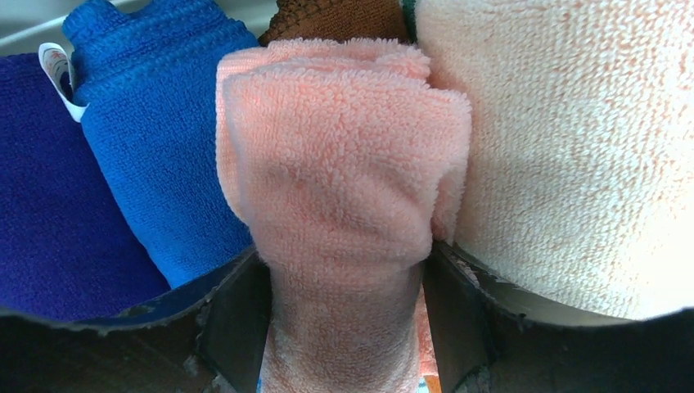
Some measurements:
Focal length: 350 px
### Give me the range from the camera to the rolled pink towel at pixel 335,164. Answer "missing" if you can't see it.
92mm

